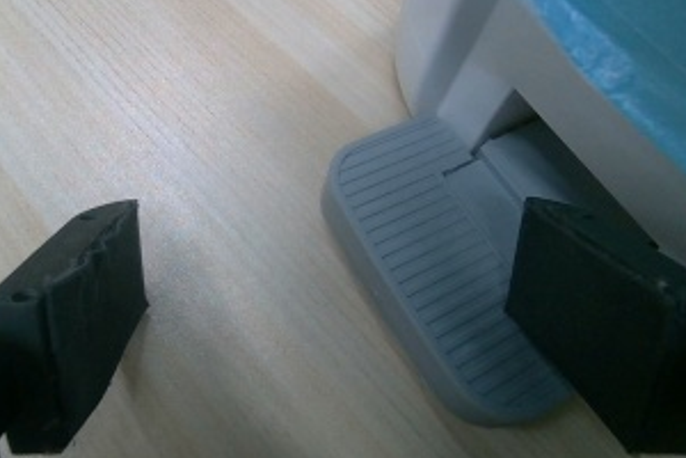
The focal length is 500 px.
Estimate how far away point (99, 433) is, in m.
0.094
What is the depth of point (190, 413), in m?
0.097
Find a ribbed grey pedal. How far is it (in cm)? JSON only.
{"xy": [421, 207], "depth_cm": 11.6}
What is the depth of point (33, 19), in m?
0.144
